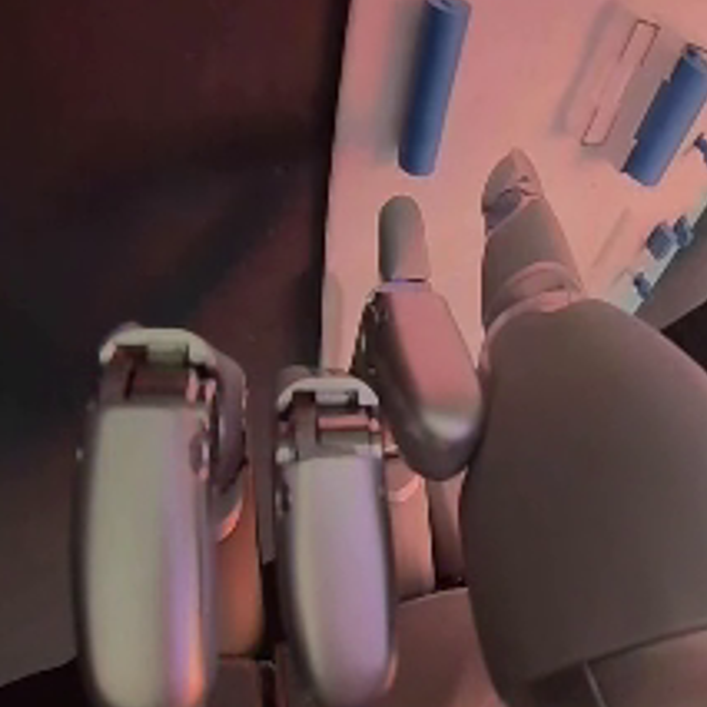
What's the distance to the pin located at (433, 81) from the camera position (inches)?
4.8 inches
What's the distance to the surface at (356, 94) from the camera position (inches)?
5.3 inches
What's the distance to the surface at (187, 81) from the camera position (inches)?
4.6 inches
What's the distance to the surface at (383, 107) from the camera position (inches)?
5.6 inches
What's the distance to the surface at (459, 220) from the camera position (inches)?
7.9 inches
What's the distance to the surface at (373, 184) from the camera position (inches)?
6.5 inches
